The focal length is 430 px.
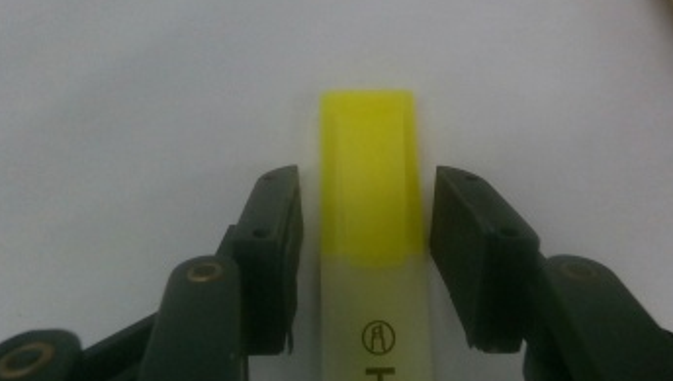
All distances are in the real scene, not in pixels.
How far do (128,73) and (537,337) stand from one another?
113 mm

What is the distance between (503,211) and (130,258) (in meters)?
0.089

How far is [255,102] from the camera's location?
0.113 metres

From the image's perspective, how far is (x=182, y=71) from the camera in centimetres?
11.3

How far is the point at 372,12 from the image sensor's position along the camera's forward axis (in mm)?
117

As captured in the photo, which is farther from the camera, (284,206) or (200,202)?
(200,202)

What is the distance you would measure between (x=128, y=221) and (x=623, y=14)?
0.485ft

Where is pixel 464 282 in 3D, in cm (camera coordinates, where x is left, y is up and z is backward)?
(-2.3, -1.7, -7.8)

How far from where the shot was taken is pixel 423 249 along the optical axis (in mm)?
97

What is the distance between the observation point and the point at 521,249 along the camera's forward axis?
0.069 m

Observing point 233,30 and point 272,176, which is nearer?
point 272,176

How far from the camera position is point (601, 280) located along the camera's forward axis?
64 millimetres

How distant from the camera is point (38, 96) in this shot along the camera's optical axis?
11.0 centimetres

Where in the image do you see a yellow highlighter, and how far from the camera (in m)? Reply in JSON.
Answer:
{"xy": [370, 176], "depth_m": 0.101}

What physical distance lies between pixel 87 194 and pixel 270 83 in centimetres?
5.6

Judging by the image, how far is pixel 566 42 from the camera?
0.119 meters

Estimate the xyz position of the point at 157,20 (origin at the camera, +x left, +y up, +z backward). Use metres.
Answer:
(0.049, 0.047, -0.114)
